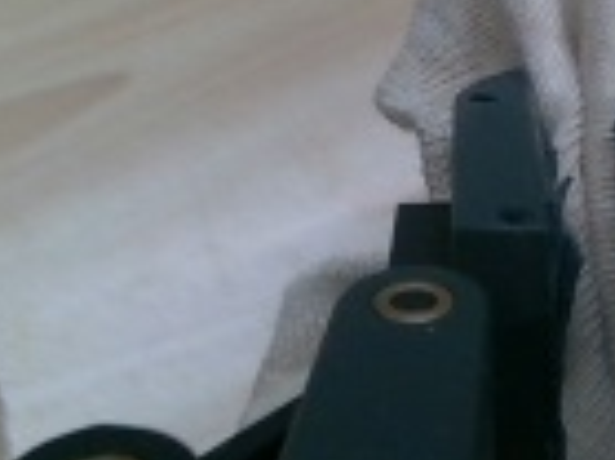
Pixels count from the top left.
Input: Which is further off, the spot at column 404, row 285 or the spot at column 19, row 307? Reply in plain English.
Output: The spot at column 19, row 307, it's more distant.
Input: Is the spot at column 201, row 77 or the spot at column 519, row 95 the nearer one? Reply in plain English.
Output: Looks like the spot at column 519, row 95.
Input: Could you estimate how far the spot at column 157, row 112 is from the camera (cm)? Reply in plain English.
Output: The spot at column 157, row 112 sits about 23.0 cm away.
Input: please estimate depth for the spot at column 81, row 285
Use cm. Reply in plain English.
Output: Its depth is about 22.0 cm.
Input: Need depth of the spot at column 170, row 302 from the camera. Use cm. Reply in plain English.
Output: That's 21.8 cm.
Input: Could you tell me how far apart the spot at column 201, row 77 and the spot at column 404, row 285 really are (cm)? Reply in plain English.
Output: About 16.3 cm apart.
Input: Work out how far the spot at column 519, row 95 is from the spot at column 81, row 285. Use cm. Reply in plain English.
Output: About 14.2 cm, straight-line.
